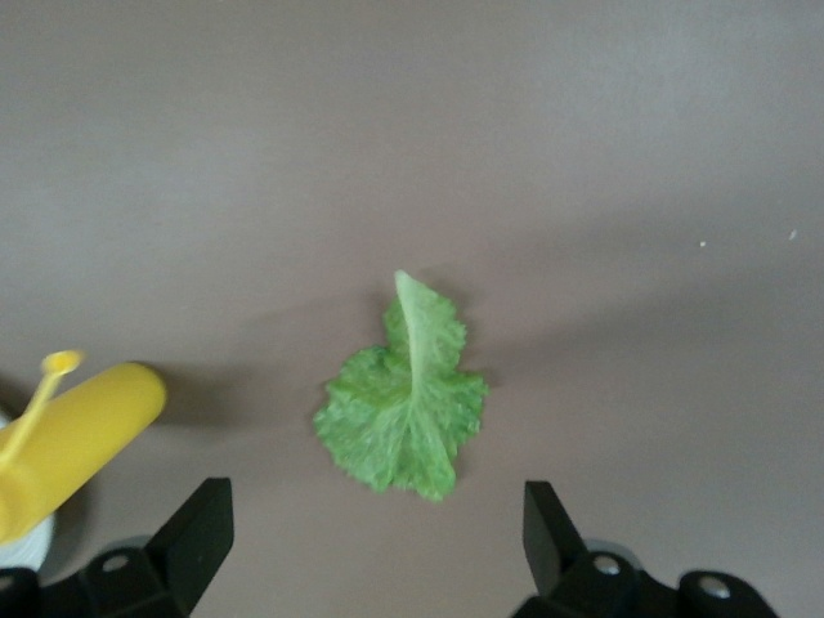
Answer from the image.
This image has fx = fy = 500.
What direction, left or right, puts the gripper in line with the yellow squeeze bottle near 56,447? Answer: left
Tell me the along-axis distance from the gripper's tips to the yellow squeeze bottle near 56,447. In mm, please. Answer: 77 mm
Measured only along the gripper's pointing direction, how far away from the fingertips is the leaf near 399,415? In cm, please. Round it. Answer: 18 cm
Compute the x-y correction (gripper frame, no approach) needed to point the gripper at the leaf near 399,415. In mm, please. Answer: right: 2 mm and down: 33 mm
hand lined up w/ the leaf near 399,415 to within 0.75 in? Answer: nope
